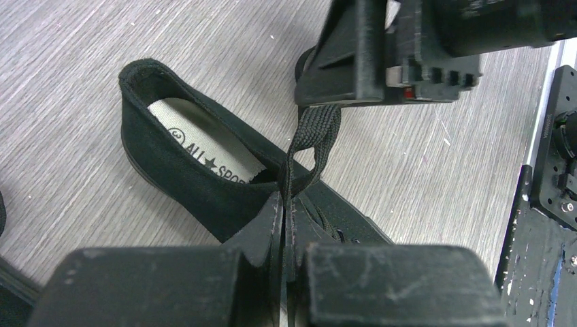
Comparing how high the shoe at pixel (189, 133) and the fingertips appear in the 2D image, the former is higher.
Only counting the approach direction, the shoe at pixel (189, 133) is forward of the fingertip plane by 6 centimeters.
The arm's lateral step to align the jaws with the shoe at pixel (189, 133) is 6 centimeters left.
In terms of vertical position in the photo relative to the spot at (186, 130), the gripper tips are further down.
